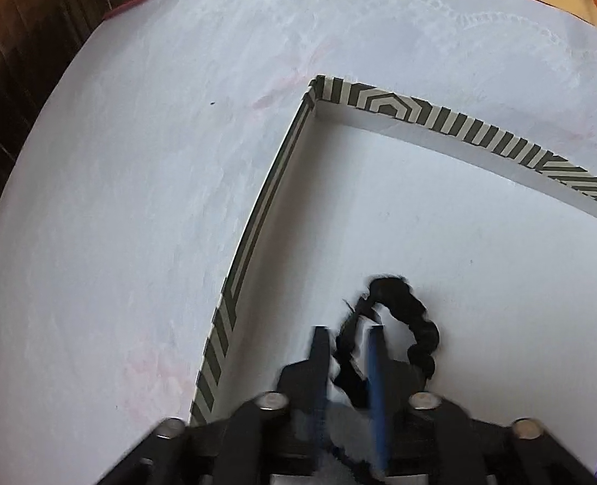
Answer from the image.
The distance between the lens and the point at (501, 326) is 0.151 meters.
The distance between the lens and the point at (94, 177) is 0.184 meters.
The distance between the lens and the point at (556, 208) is 0.177 meters.
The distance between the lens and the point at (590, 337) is 0.145 meters.
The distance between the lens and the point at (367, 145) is 0.190 meters.
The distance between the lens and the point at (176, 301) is 0.159 meters.
